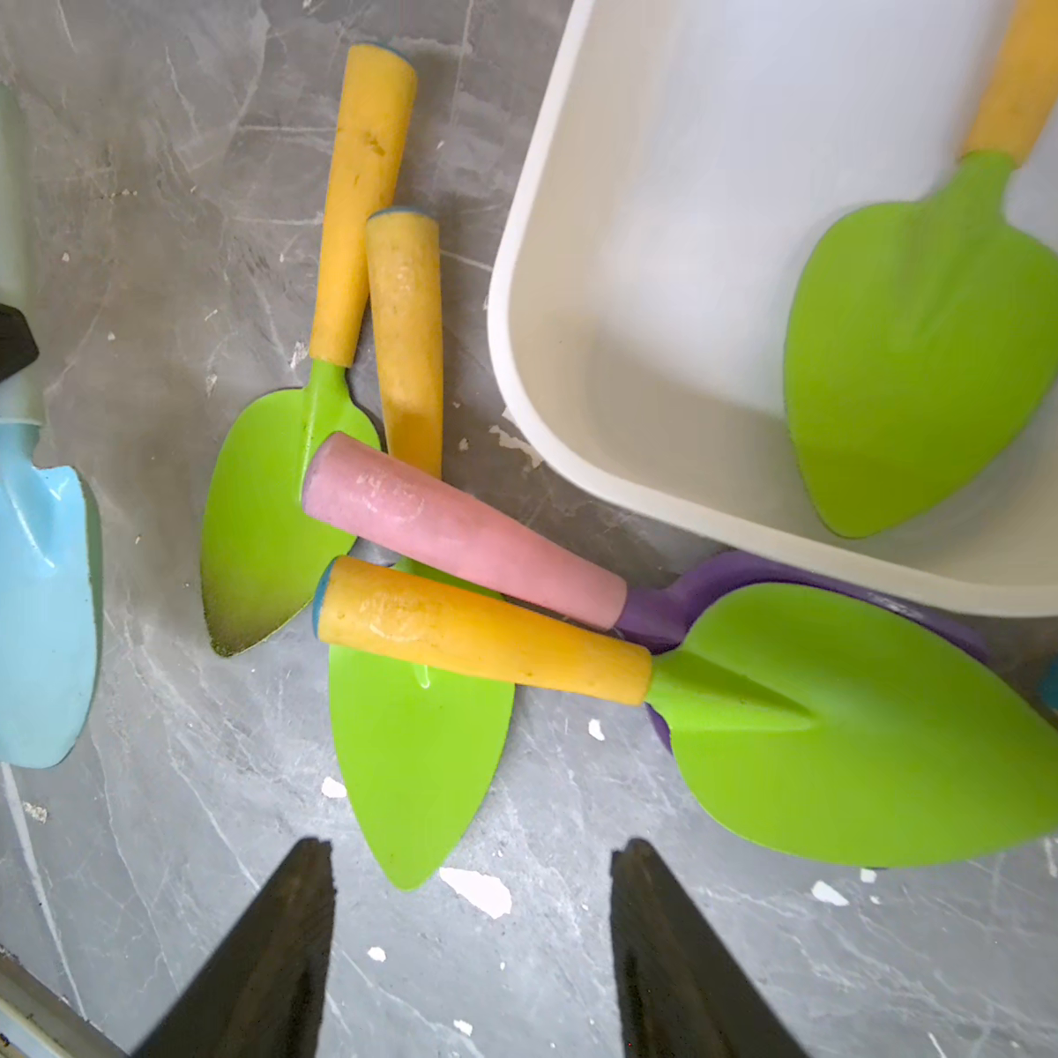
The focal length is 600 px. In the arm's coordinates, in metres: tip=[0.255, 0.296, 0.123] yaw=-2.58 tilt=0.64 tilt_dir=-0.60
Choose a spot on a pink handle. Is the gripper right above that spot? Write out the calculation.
Pink handle: at (369, 494)
Spot straight below the gripper: (552, 726)
Error right in the image ≈ -0.042 m
Error up in the image ≈ 0.068 m
Image right, in the arm's axes = (cos(yaw), sin(yaw)) = (cos(-2.58), sin(-2.58)) = (-0.846, -0.533)
Image up, in the arm's axes = (-sin(yaw), cos(yaw)) = (0.533, -0.846)
Move = error right · image right + error up · image up = -0.042 · (-0.846, -0.533) + 0.068 · (0.533, -0.846) = (0.072, -0.035) m
Goal = tip + move = (0.255, 0.296) + (0.072, -0.035) = (0.327, 0.261) m
Distance to move = √(0.072² + (-0.035)²) = 0.080 m
Lined up (within 0.02 m)? 0.080 ≥ 0.02, so no
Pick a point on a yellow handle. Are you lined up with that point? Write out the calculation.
Yellow handle: at (376, 104)
Spot straight below the gripper: (552, 726)
Error right in the image ≈ -0.052 m
Error up in the image ≈ 0.199 m
Image right, in the arm's axes = (cos(yaw), sin(yaw)) = (cos(-2.58), sin(-2.58)) = (-0.846, -0.533)
Image up, in the arm's axes = (-sin(yaw), cos(yaw)) = (0.533, -0.846)
Move = error right · image right + error up · image up = -0.052 · (-0.846, -0.533) + 0.199 · (0.533, -0.846) = (0.150, -0.141) m
Goal = tip + move = (0.255, 0.296) + (0.150, -0.141) = (0.405, 0.155) m
Distance to move = √(0.150² + (-0.141)²) = 0.206 m
Lined up (within 0.02 m)? 0.206 ≥ 0.02, so no
